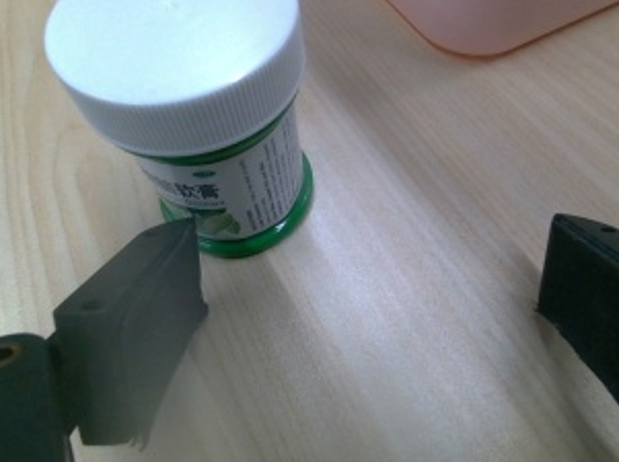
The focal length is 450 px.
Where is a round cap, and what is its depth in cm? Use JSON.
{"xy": [175, 42], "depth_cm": 6.7}
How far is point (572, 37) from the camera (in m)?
0.144
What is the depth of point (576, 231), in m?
0.078
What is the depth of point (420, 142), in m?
0.125
